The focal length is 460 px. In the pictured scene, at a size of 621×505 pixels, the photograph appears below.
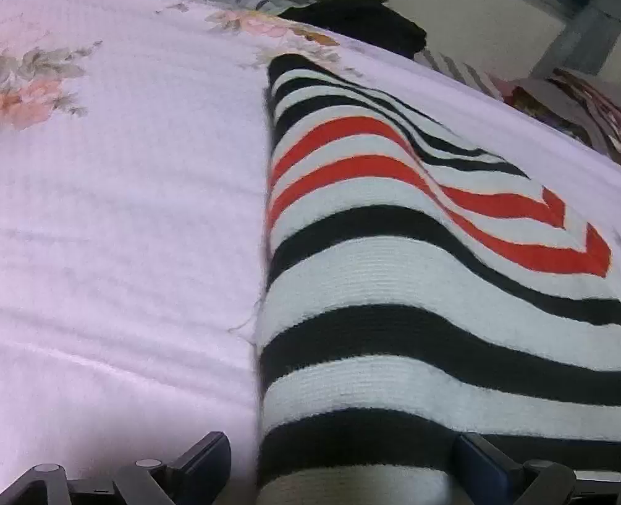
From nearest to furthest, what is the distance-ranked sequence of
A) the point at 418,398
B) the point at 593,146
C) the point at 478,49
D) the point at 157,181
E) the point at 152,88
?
the point at 418,398
the point at 157,181
the point at 152,88
the point at 593,146
the point at 478,49

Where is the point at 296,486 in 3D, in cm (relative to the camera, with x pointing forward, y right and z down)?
(11.0, -0.4, 6.1)

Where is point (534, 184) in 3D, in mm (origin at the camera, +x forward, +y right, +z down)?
(273, 143, -49)

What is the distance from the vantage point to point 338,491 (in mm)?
107

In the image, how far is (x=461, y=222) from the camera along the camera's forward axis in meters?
0.203

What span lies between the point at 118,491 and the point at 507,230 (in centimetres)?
21.4

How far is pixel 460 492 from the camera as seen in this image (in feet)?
0.365

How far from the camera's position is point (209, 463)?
0.371ft

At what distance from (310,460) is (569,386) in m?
0.114

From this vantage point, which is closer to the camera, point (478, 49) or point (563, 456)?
point (563, 456)

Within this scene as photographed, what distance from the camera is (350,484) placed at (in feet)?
0.355

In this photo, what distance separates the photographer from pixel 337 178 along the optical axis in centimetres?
18.4

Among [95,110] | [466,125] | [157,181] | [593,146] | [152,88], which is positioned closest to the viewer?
[157,181]

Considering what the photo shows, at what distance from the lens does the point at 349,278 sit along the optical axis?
0.482 ft

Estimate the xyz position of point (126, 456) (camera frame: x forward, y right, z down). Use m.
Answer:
(0.130, -0.061, 0.063)

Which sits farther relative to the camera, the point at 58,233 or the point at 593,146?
the point at 593,146

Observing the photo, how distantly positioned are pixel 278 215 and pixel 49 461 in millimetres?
129

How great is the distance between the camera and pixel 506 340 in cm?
15.6

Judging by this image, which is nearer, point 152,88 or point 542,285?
point 542,285

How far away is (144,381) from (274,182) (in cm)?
11.0

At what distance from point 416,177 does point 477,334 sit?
0.241 feet

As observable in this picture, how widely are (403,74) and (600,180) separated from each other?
26.3 centimetres

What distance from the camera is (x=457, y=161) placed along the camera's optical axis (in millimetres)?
270
